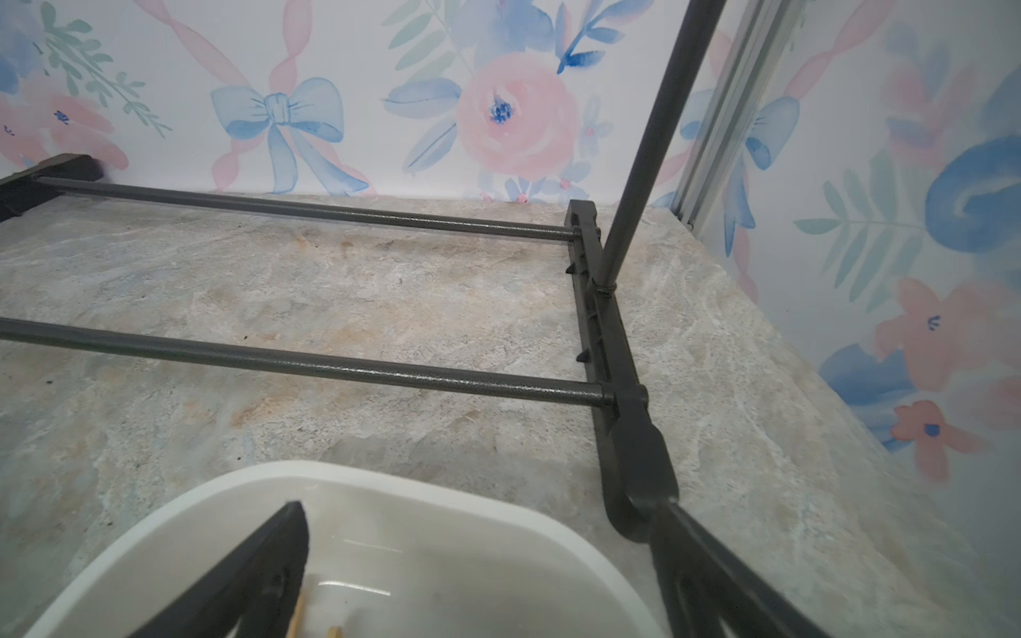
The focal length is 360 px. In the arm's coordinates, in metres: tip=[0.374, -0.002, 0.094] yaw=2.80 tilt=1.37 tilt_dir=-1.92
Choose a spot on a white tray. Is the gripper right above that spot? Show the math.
White tray: at (343, 479)
Going straight down, the gripper lands at: (485, 577)
Error right in the picture ≈ -0.048 m
Error up in the picture ≈ 0.020 m
Picture right, in the arm's axes = (cos(yaw), sin(yaw)) = (cos(2.80), sin(2.80)) = (-0.942, 0.335)
Picture up, in the arm's axes = (-sin(yaw), cos(yaw)) = (-0.335, -0.942)
Move = error right × picture right + error up × picture up = -0.048 × (-0.942, 0.335) + 0.020 × (-0.335, -0.942) = (0.039, -0.035) m
Target = tip + move = (0.374, -0.002) + (0.039, -0.035) = (0.413, -0.037) m
Distance to move = √(0.039² + (-0.035)²) = 0.052 m
Lined up (within 0.02 m)? 0.052 ≥ 0.02, so no
